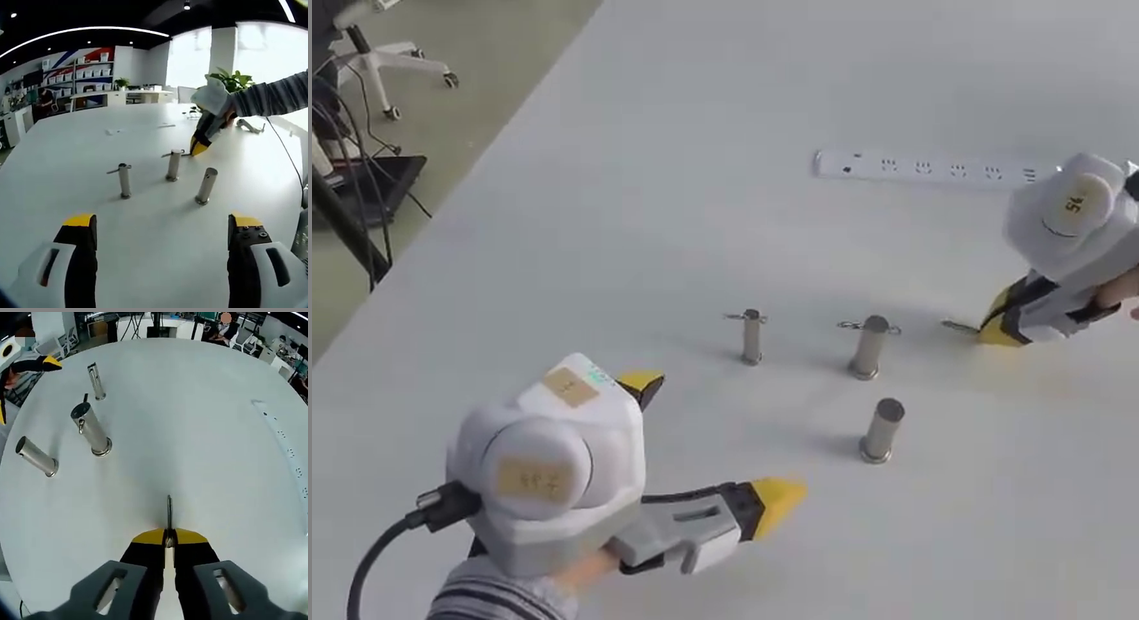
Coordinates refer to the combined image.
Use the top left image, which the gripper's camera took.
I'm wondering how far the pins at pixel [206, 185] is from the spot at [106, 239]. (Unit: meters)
0.168 m
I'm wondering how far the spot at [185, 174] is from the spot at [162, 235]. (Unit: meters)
0.154 m
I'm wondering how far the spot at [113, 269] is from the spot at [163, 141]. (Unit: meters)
0.376 m
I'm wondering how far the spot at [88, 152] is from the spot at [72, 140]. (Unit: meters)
0.130 m
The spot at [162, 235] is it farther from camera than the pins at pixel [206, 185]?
no
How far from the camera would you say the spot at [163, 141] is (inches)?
17.1 in
